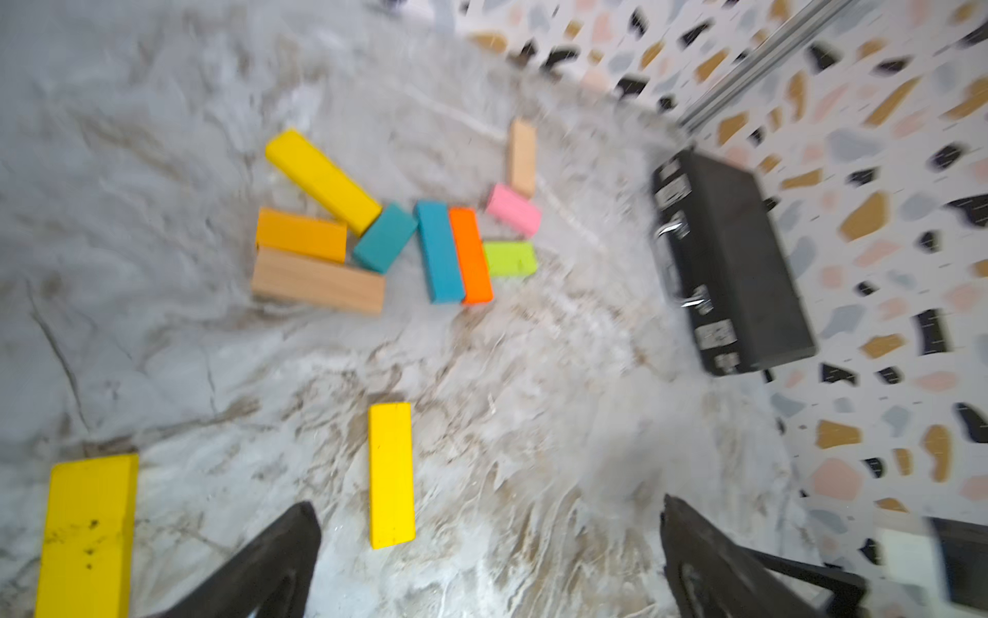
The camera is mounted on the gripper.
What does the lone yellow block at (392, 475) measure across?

Something like 0.031 m.

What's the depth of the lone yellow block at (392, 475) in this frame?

I'd estimate 0.257 m.

